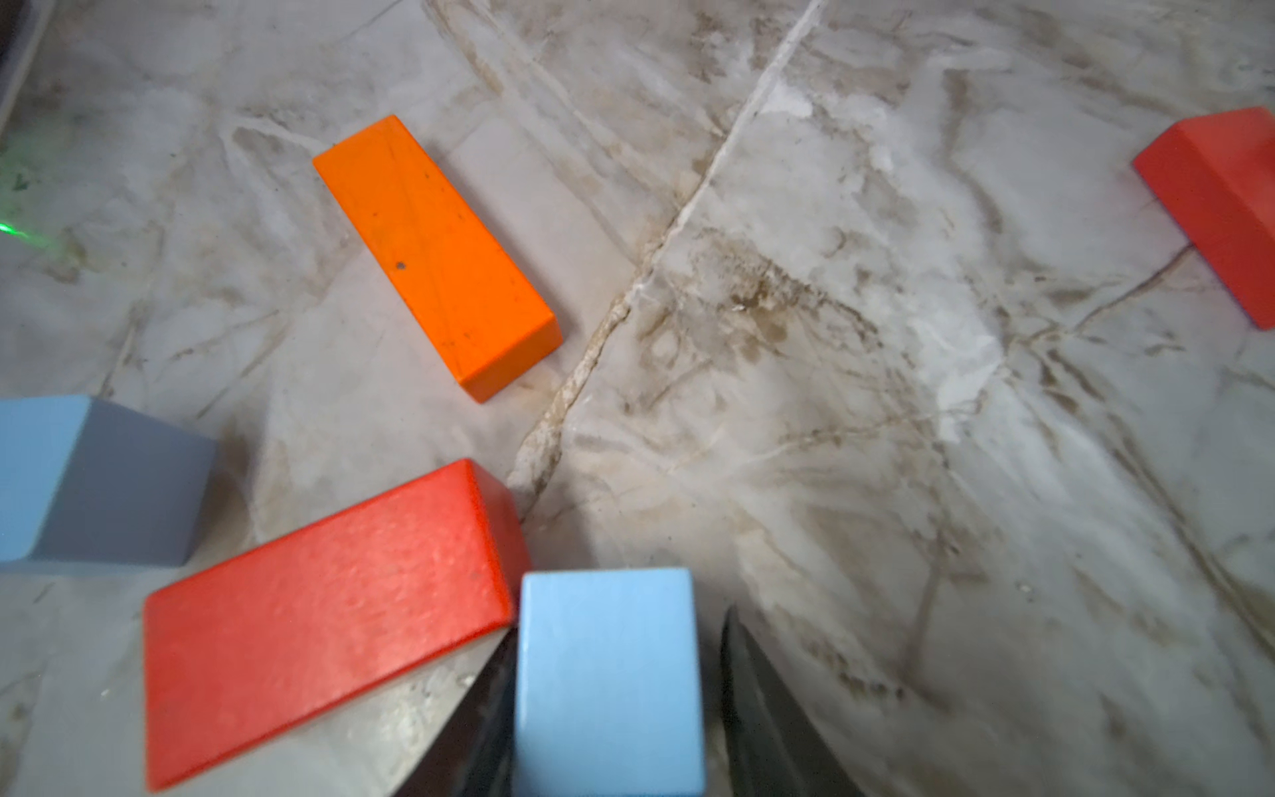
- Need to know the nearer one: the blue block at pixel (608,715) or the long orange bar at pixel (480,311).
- The blue block.
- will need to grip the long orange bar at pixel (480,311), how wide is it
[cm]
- 2.8 cm.
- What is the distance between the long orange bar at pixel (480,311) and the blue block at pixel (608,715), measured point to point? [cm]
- 8.7 cm.
